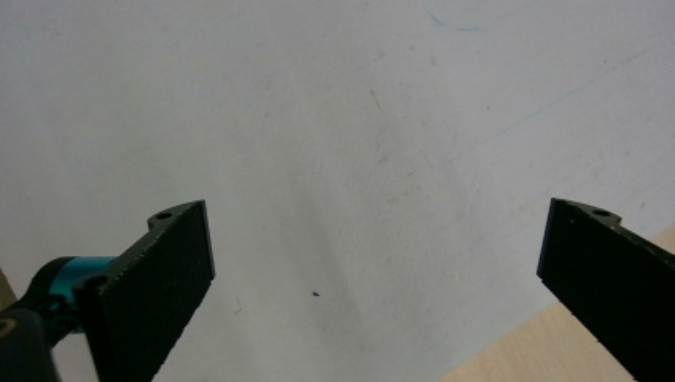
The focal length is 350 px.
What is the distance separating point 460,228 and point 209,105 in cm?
18.2

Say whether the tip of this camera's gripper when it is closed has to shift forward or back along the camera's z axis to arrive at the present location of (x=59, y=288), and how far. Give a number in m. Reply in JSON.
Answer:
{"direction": "back", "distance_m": 0.045}

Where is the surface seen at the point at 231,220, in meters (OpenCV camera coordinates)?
(-0.064, 0.018, 0.211)

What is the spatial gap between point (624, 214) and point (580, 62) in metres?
0.12

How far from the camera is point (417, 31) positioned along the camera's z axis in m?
0.24

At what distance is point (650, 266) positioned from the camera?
65 mm

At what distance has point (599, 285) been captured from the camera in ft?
0.25

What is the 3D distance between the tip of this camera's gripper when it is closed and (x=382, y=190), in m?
0.12

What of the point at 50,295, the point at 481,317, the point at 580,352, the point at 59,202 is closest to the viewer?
the point at 50,295

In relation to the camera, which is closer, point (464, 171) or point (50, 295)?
point (50, 295)

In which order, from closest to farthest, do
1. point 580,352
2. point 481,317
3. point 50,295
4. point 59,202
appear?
point 50,295 → point 59,202 → point 481,317 → point 580,352

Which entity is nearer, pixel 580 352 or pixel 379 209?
pixel 379 209

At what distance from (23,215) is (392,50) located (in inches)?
9.61

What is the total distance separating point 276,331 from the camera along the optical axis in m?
0.21

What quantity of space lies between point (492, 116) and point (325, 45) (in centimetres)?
12.6

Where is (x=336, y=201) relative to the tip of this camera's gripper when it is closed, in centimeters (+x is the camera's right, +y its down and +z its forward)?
(-0.9, 0.0, 11.0)

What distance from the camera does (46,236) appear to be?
0.20 metres

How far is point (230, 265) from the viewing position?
0.688 ft

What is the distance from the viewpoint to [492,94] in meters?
0.24

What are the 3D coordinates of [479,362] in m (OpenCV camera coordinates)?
(0.104, 0.124, 0.249)

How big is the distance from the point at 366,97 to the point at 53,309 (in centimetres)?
19.9

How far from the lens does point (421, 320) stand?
0.23 m

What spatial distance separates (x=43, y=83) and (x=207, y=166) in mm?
104

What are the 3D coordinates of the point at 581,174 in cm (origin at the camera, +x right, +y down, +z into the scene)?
(18.0, -1.2, 25.2)

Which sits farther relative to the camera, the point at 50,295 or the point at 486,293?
the point at 486,293

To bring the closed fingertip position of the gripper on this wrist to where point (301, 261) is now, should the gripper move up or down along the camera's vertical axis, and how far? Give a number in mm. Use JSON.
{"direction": "down", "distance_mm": 38}

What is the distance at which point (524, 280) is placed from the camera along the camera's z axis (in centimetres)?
24.1
